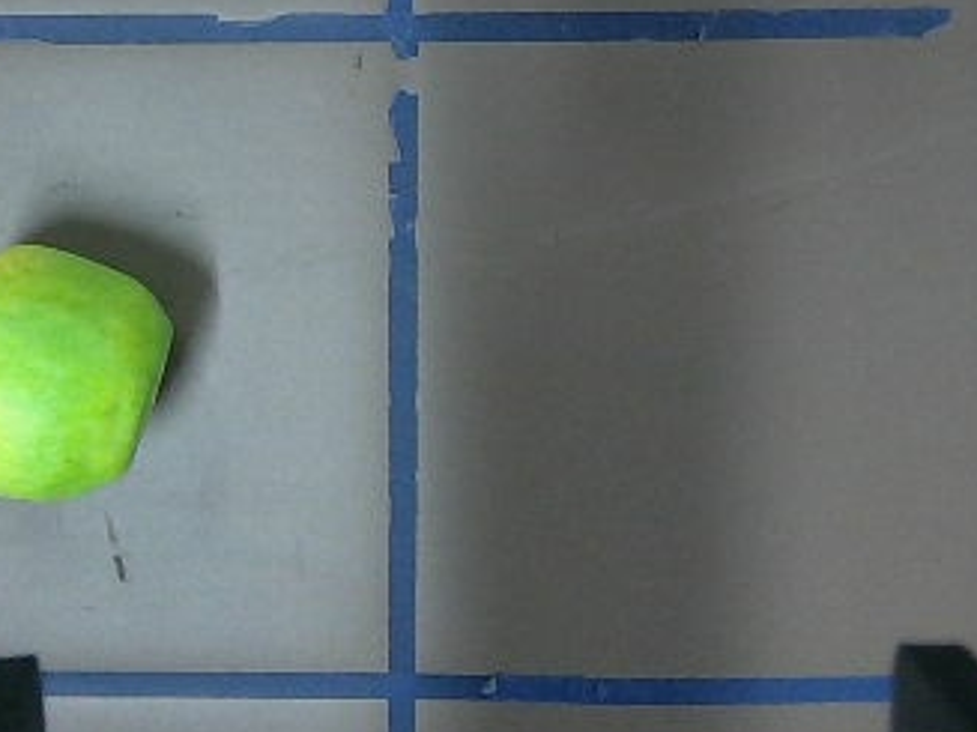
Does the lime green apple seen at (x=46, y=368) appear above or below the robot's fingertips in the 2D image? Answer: above
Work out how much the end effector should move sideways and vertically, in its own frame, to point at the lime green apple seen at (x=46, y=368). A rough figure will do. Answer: 11 centimeters to the left, then 3 centimeters down
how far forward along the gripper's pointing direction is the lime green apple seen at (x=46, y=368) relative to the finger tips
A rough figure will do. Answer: 25 centimeters
